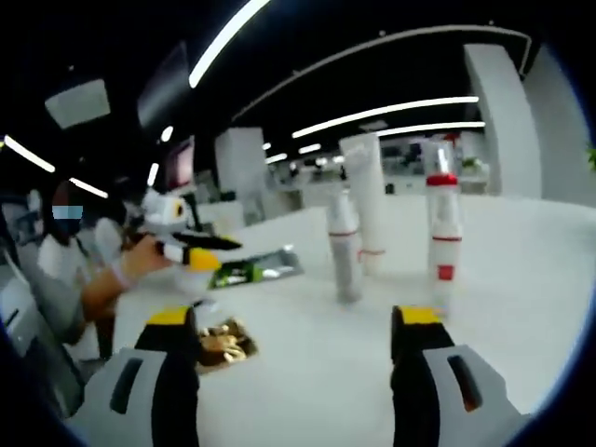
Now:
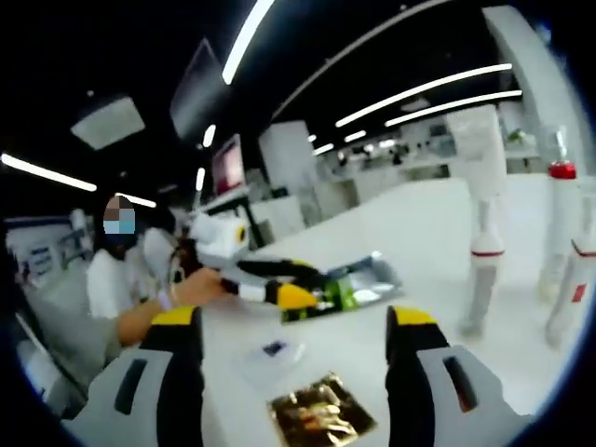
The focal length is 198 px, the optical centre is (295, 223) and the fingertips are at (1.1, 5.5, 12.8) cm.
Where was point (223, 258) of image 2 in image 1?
[159, 224]
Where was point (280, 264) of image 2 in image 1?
[210, 238]
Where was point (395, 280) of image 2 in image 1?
[296, 265]
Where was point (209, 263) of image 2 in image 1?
[149, 229]
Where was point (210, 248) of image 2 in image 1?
[152, 217]
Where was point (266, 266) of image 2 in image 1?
[197, 240]
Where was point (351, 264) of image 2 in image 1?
[267, 253]
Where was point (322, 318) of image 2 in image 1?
[237, 286]
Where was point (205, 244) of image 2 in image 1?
[149, 214]
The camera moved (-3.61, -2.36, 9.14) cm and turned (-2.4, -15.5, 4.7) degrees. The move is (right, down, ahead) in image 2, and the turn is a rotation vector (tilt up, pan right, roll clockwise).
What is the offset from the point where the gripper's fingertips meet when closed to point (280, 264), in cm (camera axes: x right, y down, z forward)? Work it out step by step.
Same point in image 1: (210, 238)
Lens distortion: too large to triangulate
Depth by eye ≈ 31.6 cm
Right of the camera = (x - centre x) · depth / focal length = (280 - 295) · 31.6 / 198 = -2.4 cm
Down from the camera = (y - centre y) · depth / focal length = (264 - 223) · 31.6 / 198 = 6.5 cm
Offset = (right, down, depth) - fingertips = (-2.4, 6.5, 31.6) - (1.1, 5.5, 12.8) = (-3.5, 1.0, 18.8) cm
Between the fingers? no
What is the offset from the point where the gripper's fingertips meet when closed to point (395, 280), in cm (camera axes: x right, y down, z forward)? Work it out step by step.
Same point in image 1: (296, 265)
Lens distortion: too large to triangulate
Depth by eye ≈ 23.6 cm
Right of the camera ≈ 13.5 cm
Down from the camera ≈ 7.7 cm
Offset = (right, down, depth) - fingertips = (13.5, 7.7, 23.6) - (1.1, 5.5, 12.8) = (12.4, 2.2, 10.8) cm
Between the fingers? no
